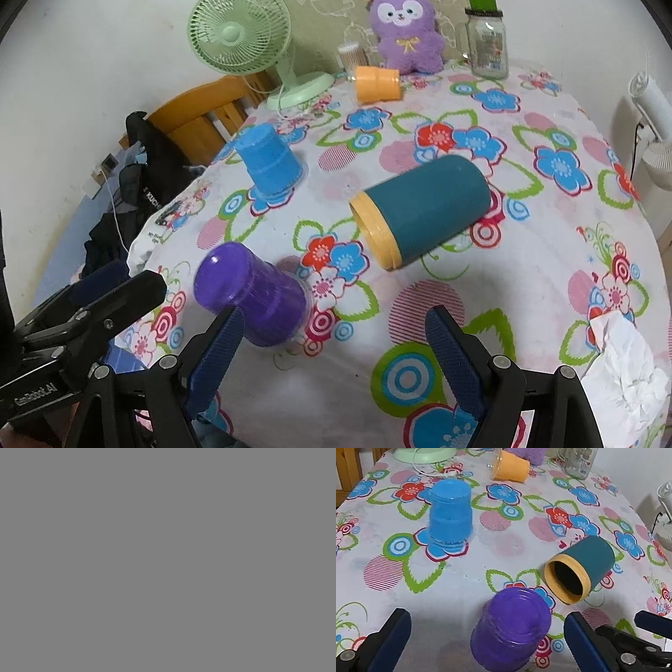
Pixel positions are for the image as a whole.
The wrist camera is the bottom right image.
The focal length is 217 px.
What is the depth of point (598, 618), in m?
0.26
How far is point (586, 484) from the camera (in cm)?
54.9
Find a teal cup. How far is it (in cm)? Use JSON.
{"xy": [581, 569], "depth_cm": 23.9}
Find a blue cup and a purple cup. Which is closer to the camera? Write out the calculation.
Blue cup: at (450, 516), depth ≈ 28.1 cm
Purple cup: at (512, 631), depth ≈ 15.4 cm
Compare the depths: 15.4 < 28.1
Answer: purple cup
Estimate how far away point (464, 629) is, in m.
0.23
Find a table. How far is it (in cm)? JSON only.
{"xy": [448, 584], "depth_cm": 27.0}
